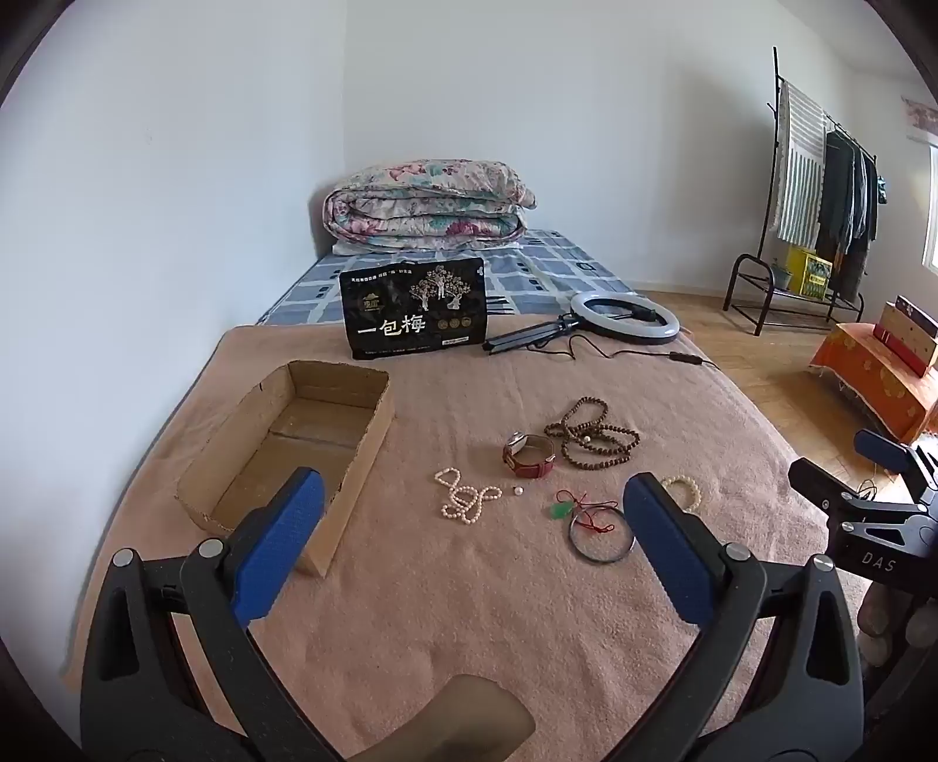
Prompt: Length of the black snack bag at (402, 308) (longest side) (centimetres)?
Response: 23.5 cm

Prompt: What's the minimum gripper opening that fits around the black snack bag at (402, 308) (centimetres)?
Response: 15.1 cm

Prompt: Which is nearer to us in this shot, the black snack bag at (402, 308) or the clothes rack at (770, 286)?
Response: the black snack bag

Prompt: How far do you reckon the black snack bag at (402, 308) is from the clothes rack at (770, 286) (centimetres)?
Response: 186.4 cm

